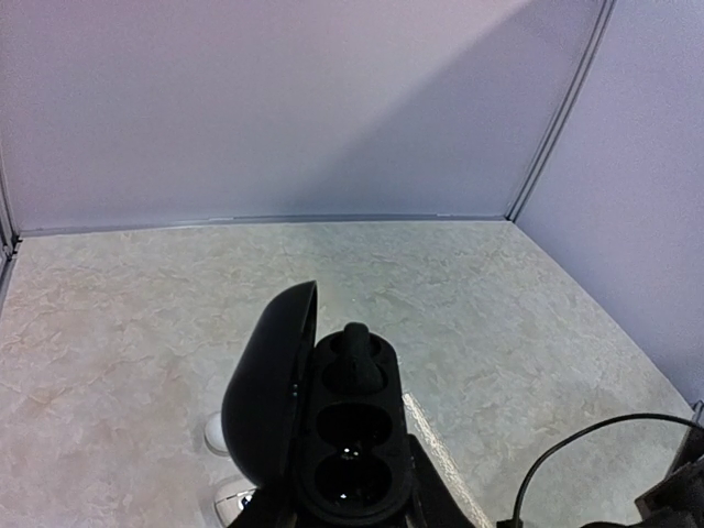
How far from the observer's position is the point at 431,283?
2.060 feet

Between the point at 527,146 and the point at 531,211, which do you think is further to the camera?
the point at 531,211

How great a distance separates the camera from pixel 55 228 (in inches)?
18.63

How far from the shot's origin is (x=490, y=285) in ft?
2.220

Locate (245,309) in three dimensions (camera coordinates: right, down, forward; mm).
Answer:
(-133, 65, 468)

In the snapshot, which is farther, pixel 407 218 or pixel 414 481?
pixel 407 218

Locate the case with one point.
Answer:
(345, 440)

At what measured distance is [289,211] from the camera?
685 mm

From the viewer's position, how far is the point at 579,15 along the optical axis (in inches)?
25.73

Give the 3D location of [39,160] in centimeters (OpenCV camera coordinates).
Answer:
(-45.4, -14.5, 40.6)

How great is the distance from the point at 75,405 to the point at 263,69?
497 mm

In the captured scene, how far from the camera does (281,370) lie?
0.231 feet

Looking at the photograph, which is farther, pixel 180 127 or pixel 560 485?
pixel 180 127

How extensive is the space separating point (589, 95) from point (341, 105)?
2.240ft

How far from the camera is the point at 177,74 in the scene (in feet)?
1.448

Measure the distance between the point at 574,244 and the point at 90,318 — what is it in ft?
3.390

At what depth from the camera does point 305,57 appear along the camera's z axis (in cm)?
51.0

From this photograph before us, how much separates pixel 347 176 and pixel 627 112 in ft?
2.319
